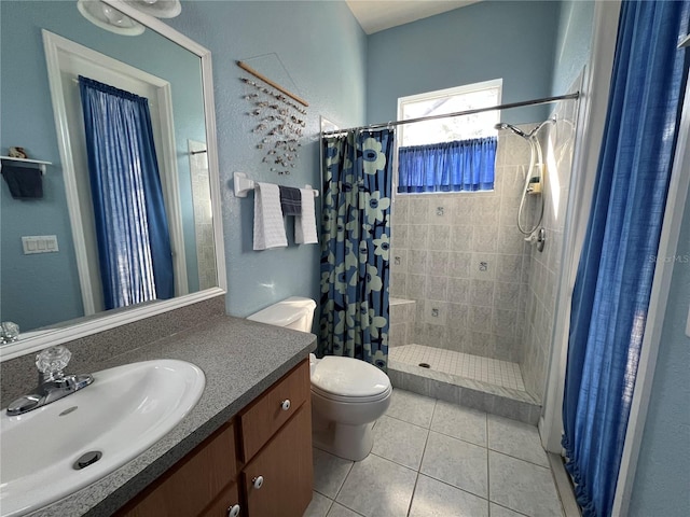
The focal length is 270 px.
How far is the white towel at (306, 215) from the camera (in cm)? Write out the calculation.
Endpoints: (304, 187), (306, 244)
Physical span ≈ 36.4 cm
Span in pixels = √((306 - 304)² + (244 - 187)²) = 57 px
Depth = focal length · physical span / span in pixels = 270 · 36.4 / 57 = 172.4 cm
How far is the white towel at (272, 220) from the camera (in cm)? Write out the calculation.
Endpoints: (268, 182), (268, 249)
Physical span ≈ 35.2 cm
Span in pixels = 249 - 182 = 67 px
Depth = focal length · physical span / span in pixels = 270 · 35.2 / 67 = 141.9 cm
